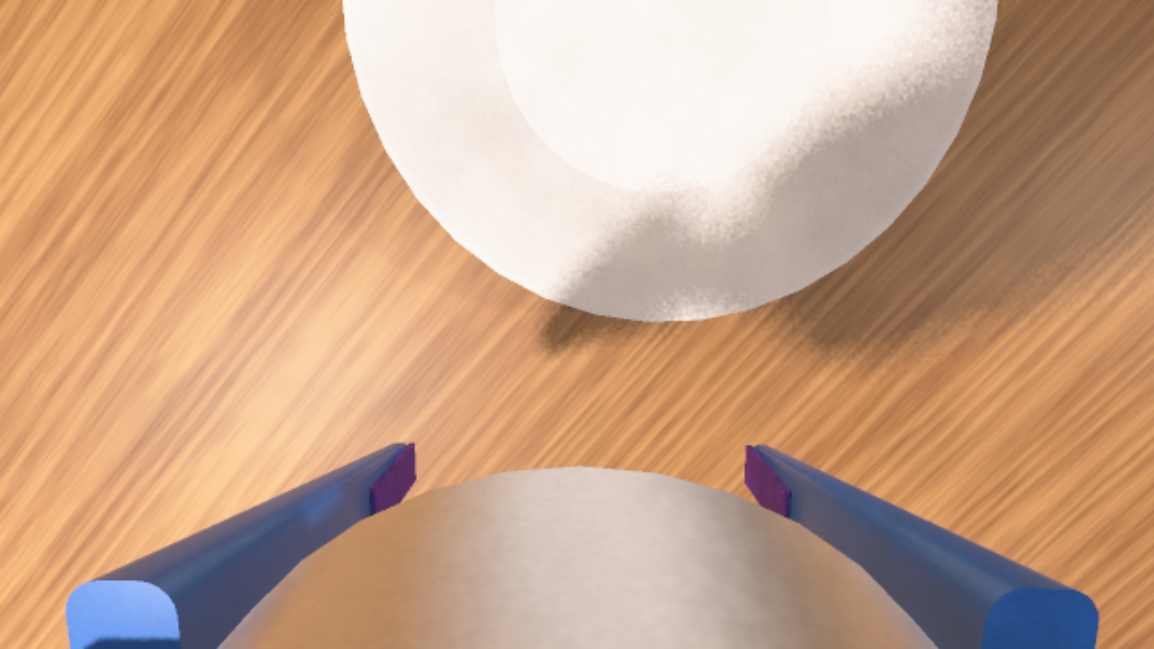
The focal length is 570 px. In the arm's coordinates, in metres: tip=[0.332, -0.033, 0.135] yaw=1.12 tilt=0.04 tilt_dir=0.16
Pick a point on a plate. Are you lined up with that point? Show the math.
Plate: at (668, 136)
Going straight down, the gripper lands at: (576, 388)
Error right in the picture ≈ 0.027 m
Error up in the picture ≈ 0.081 m
Picture right, in the arm's axes = (cos(yaw), sin(yaw)) = (cos(1.12), sin(1.12)) = (0.436, 0.900)
Picture up, in the arm's axes = (-sin(yaw), cos(yaw)) = (-0.900, 0.436)
Move = error right * picture right + error up * picture up = 0.027 * (0.436, 0.900) + 0.081 * (-0.900, 0.436) = (-0.061, 0.060) m
Goal = tip + move = (0.332, -0.033) + (-0.061, 0.060) = (0.271, 0.027) m
Distance to move = sqrt((-0.061)^2 + 0.060^2) = 0.086 m
Lined up (within 0.02 m)? 0.086 >= 0.02, so no
